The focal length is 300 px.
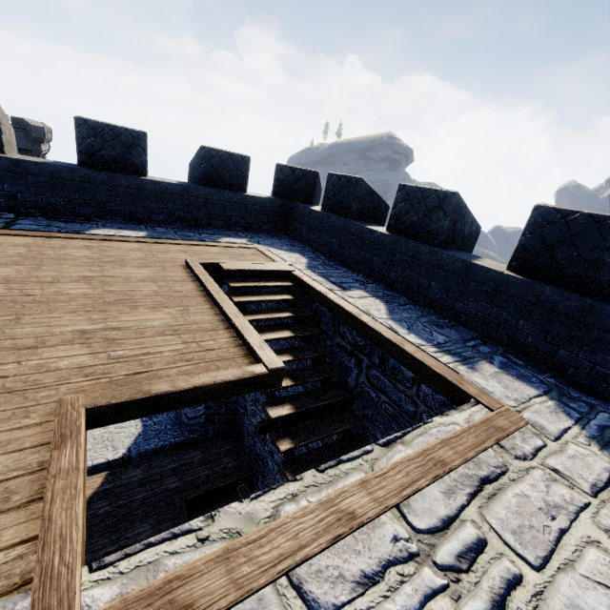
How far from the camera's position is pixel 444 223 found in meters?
5.43

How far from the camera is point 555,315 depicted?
3.94 metres

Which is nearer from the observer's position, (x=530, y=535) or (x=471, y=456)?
(x=530, y=535)

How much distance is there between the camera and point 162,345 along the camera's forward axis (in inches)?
115

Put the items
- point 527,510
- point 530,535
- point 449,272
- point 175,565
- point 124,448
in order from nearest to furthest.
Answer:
point 175,565
point 530,535
point 527,510
point 449,272
point 124,448

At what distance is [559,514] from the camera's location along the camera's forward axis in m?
2.02

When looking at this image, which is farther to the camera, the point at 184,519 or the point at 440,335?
the point at 184,519

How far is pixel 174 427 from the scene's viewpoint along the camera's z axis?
9.41 meters

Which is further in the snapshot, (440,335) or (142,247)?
(142,247)

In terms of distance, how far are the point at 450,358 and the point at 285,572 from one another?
10.3 ft

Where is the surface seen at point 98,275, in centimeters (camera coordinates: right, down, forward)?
(-278, -39, 411)

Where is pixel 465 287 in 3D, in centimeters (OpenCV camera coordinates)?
(258, -28, 489)

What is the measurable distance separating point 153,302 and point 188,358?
1285mm

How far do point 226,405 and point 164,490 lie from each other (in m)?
2.59

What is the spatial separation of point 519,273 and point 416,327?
1691mm

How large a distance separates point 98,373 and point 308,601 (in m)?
2.10

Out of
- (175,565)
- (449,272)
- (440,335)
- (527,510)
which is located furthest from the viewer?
(449,272)

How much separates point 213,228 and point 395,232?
16.1 feet

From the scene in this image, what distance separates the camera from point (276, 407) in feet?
13.7

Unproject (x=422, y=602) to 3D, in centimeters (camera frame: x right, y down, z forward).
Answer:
(55, 139, 142)

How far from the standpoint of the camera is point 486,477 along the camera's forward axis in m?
2.19

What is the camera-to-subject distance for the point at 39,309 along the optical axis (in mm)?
3080

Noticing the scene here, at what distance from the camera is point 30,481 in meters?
1.58
